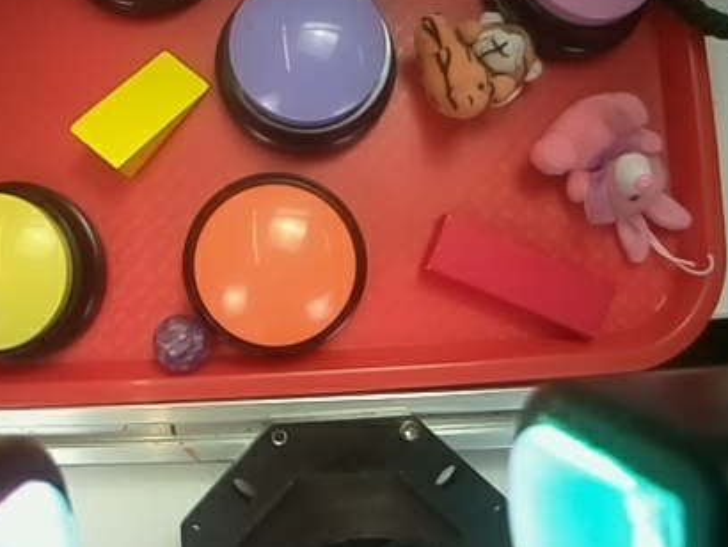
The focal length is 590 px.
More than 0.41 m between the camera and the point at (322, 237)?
No

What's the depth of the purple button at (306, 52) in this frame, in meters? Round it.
The camera is 0.26 m from the purple button at (306, 52).

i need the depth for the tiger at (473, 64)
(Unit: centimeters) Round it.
Its depth is about 27 cm.

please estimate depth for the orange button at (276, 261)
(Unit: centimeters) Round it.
It's about 25 cm away.

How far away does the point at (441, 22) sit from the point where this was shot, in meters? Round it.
The depth is 0.27 m.

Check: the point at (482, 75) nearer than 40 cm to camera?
Yes

